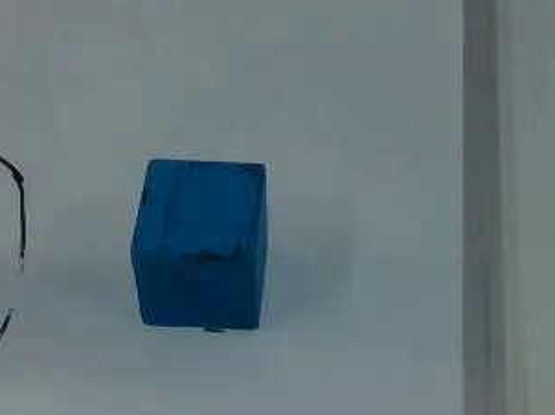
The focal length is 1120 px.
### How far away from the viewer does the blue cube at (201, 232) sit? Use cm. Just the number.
42.7

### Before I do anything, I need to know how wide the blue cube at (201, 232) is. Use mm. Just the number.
52

